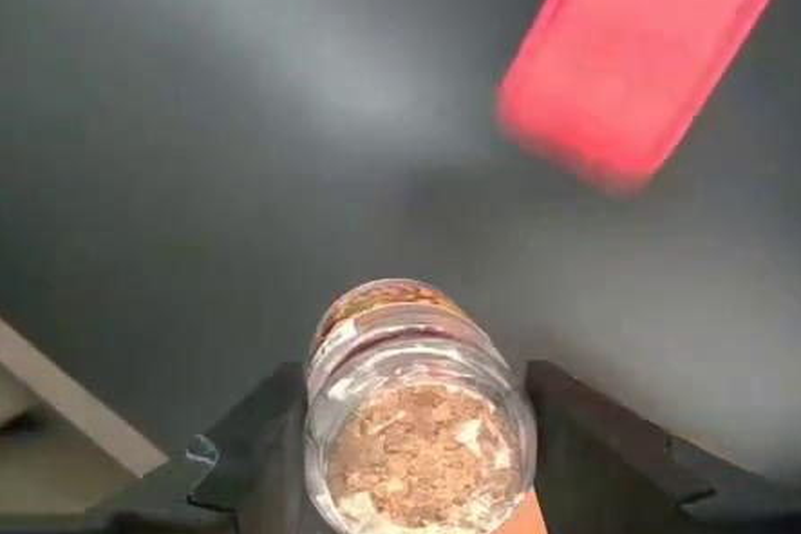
[request] How far is the small corked bottle seen at x=420, y=424 from the end effector fingertips? Roughly is fine.
[reply] 21 millimetres
